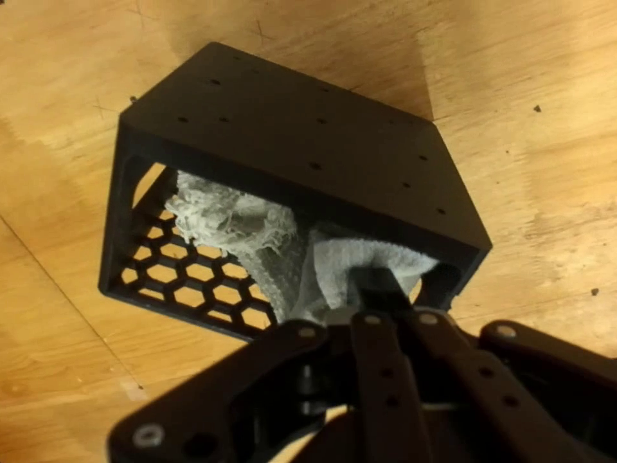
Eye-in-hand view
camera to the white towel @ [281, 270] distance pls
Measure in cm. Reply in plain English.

The distance from the camera to the white towel @ [281, 270] comes out to 21.3 cm.

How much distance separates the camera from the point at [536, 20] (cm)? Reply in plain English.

The depth of the point at [536, 20] is 24.9 cm.

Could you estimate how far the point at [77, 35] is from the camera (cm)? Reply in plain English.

The camera sees the point at [77, 35] at a depth of 26.7 cm.

